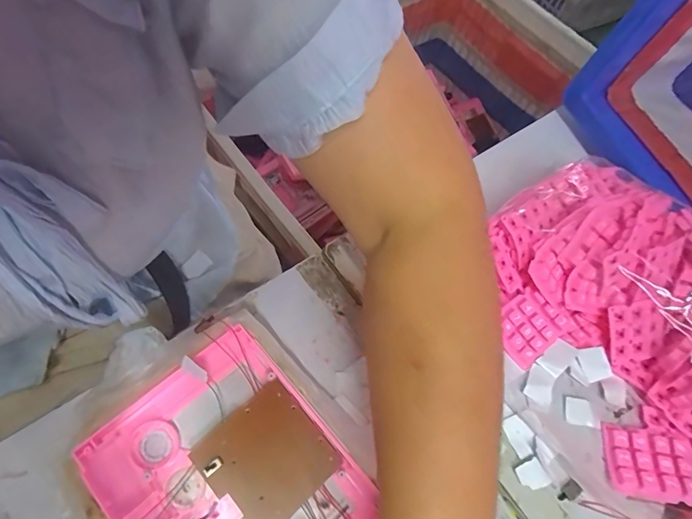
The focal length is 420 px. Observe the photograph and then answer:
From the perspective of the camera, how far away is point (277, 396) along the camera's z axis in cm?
29.2

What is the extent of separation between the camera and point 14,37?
0.533 ft

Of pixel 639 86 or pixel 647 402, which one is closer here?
pixel 647 402

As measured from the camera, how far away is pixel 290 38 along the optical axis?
0.603 feet

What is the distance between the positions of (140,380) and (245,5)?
241mm

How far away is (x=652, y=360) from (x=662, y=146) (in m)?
0.234

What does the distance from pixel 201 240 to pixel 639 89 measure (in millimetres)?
503

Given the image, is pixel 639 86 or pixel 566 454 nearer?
pixel 566 454

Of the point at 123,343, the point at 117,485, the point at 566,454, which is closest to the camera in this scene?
the point at 117,485

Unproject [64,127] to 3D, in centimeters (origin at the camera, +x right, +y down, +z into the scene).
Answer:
(-13.3, -6.2, 19.3)

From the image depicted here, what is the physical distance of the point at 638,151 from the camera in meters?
0.435

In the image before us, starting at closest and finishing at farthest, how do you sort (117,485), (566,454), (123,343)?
(117,485) < (123,343) < (566,454)

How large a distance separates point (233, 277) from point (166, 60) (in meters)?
0.274

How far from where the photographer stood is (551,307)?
0.360 metres

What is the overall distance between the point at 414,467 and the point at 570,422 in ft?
0.683

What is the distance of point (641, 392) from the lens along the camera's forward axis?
0.359m

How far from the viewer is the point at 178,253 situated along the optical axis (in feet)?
1.361

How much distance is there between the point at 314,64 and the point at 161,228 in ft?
0.608

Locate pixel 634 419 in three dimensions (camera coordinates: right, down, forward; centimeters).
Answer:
(23.6, 13.2, 35.4)

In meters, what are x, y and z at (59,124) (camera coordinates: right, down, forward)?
(-0.134, -0.063, 0.191)

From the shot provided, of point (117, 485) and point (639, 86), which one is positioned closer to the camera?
point (117, 485)

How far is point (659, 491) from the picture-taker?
313 mm

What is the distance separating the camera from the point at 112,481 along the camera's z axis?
25.8 cm
